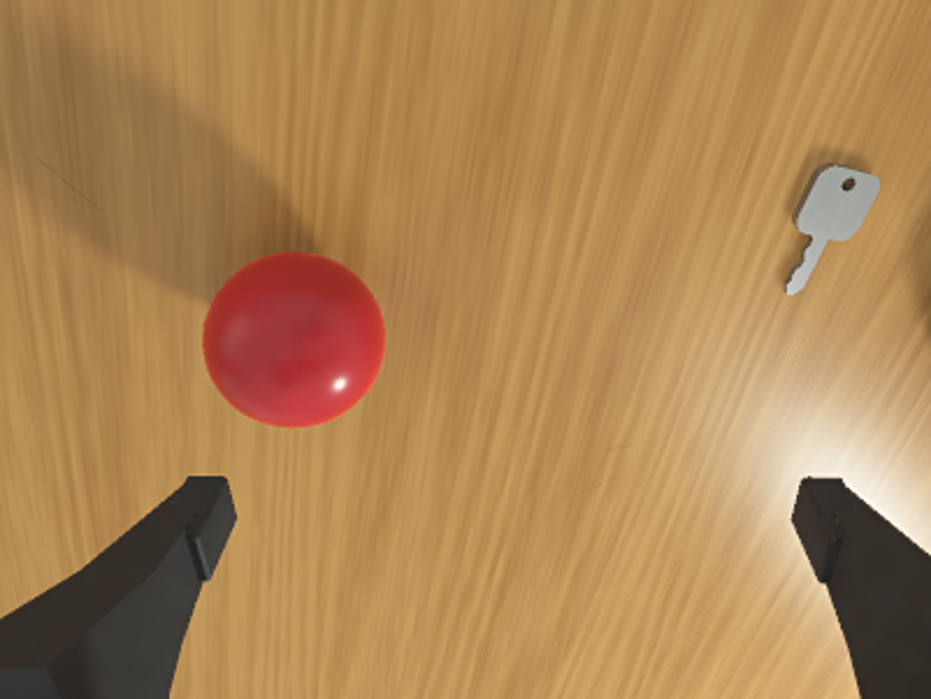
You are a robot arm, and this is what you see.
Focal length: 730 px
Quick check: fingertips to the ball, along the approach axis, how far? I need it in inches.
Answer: Around 1.3 inches.
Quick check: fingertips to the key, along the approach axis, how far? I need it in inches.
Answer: Around 3.6 inches.
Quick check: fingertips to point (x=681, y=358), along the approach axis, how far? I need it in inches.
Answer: Around 3.6 inches.
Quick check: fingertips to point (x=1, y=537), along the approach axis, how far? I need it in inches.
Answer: Around 2.2 inches.
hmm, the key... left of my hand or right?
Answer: Right.
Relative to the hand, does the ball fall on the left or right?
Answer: Left.
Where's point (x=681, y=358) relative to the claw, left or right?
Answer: Right.
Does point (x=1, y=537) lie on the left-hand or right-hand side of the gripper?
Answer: Left.
